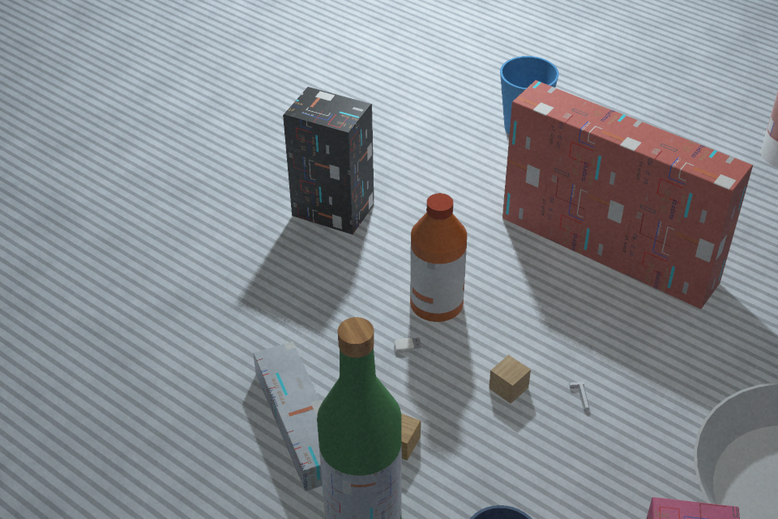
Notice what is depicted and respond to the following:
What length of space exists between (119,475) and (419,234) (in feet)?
1.371

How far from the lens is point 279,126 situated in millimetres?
1625

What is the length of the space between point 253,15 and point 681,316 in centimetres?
88.5

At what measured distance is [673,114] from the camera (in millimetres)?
1638

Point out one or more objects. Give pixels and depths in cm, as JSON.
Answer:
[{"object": "bottle", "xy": [438, 261], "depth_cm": 127.7}, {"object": "box", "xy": [330, 159], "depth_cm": 138.5}]

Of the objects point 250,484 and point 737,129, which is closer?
point 250,484

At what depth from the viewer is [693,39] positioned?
1.779 metres

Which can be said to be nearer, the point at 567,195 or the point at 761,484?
the point at 761,484

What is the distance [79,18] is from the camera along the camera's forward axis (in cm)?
183.6

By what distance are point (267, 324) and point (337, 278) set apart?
0.367ft

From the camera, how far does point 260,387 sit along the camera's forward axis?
127.7cm

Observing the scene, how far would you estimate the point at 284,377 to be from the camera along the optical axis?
1238 mm

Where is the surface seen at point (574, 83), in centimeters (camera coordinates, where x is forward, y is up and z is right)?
(169.5, 26.4, 28.0)

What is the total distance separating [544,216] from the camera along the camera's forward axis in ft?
4.687

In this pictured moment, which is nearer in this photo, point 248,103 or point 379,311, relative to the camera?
point 379,311

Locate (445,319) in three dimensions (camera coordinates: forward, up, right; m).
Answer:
(1.346, -0.071, 0.067)

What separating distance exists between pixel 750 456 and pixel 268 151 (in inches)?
30.11

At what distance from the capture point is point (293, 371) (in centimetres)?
124.4
